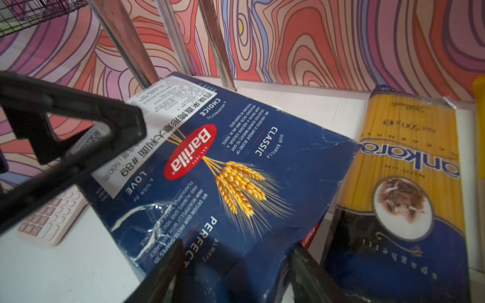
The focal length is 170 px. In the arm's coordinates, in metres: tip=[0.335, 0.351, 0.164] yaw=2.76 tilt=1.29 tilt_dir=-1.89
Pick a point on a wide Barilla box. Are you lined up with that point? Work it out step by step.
Wide Barilla box: at (228, 181)
Going straight down, the gripper lands at: (235, 248)
Error right in the picture ≈ -0.004 m
Error up in the picture ≈ 0.038 m
Picture right, in the arm's axes = (cos(yaw), sin(yaw)) = (cos(2.76), sin(2.76)) = (-0.928, 0.372)
Picture up, in the arm's axes = (-sin(yaw), cos(yaw)) = (-0.372, -0.928)
Move = error right × picture right + error up × picture up = -0.004 × (-0.928, 0.372) + 0.038 × (-0.372, -0.928) = (-0.010, -0.037) m
New position = tip + move = (0.335, 0.351) + (-0.010, -0.037) = (0.325, 0.314) m
Length of the move = √((-0.010)² + (-0.037)²) = 0.038 m
Lined up (within 0.02 m)? 0.038 ≥ 0.02, so no
